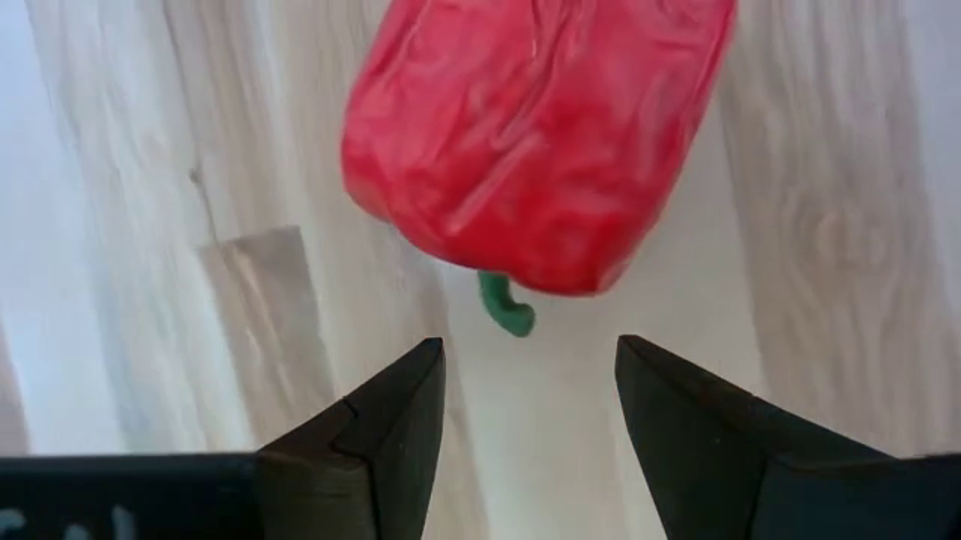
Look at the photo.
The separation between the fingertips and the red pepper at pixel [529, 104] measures 0.06 m.
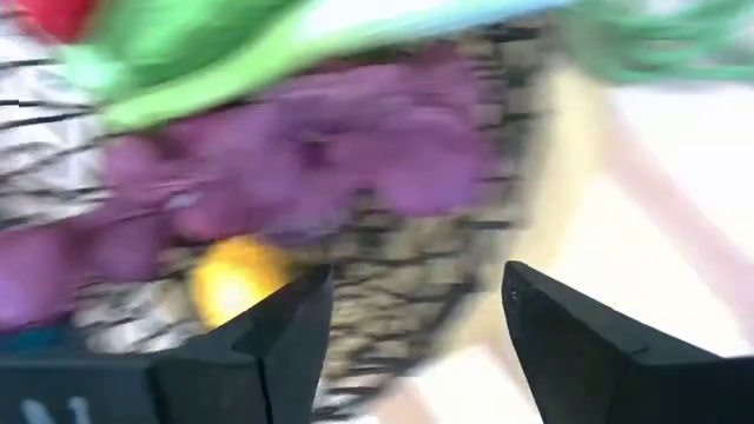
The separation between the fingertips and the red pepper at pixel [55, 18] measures 0.20 m.
